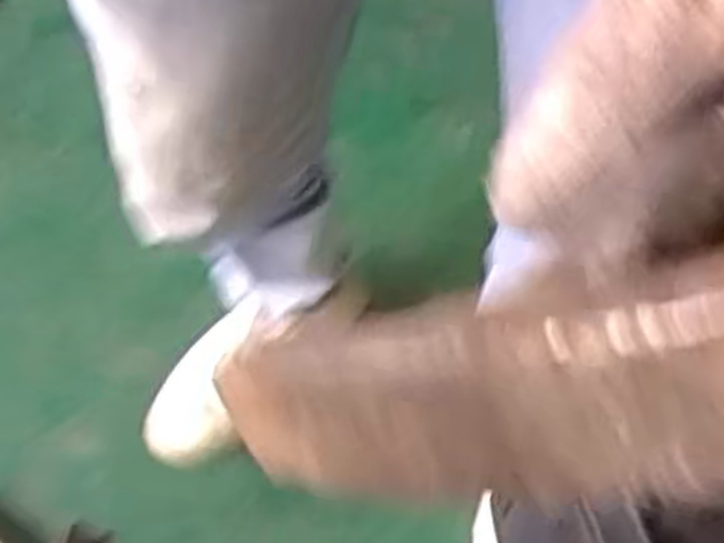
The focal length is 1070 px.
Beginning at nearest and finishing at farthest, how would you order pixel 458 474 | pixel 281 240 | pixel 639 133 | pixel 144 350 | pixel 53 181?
pixel 458 474 < pixel 639 133 < pixel 281 240 < pixel 144 350 < pixel 53 181

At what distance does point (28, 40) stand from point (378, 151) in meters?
0.527

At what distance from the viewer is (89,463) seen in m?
1.100

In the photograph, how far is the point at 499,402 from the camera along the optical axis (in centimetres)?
12.0

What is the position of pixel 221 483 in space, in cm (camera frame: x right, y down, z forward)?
(-14.3, 21.7, 109.8)

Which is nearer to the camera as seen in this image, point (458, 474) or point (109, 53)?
point (458, 474)

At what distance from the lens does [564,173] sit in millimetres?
196

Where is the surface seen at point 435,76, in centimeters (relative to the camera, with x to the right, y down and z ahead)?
(9.5, -24.9, 137.4)

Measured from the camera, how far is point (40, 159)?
54.10 inches

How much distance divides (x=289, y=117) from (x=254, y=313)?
41.7 centimetres

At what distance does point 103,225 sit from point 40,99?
0.235 meters

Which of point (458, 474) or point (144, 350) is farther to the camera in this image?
point (144, 350)

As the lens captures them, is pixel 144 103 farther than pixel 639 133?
Yes

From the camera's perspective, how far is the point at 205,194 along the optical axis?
703 mm

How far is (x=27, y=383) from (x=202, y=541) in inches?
11.24

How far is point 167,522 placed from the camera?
1.067 meters

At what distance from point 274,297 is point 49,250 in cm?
40.6

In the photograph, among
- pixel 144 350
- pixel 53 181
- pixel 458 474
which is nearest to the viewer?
pixel 458 474

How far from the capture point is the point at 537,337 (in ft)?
0.379

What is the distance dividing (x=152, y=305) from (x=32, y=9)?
56.2 centimetres

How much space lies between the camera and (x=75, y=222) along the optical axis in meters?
1.304

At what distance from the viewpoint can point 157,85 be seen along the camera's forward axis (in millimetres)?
646

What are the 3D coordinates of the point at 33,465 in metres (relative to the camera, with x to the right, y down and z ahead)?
(-0.338, 0.200, 1.116)
